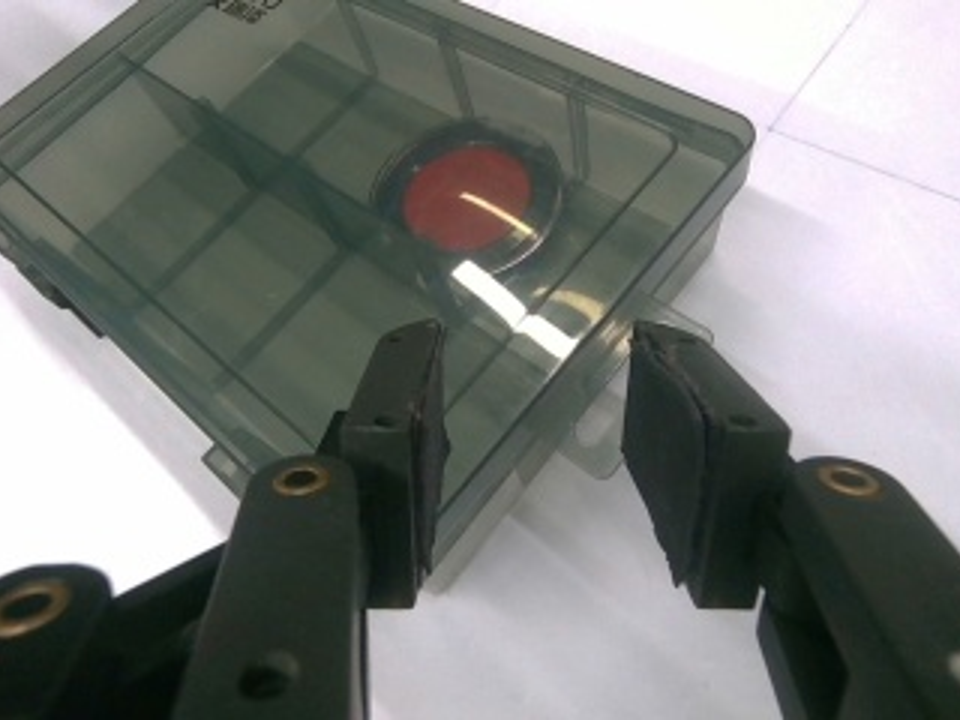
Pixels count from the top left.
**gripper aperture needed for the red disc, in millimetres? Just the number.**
40

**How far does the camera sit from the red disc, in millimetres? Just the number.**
201

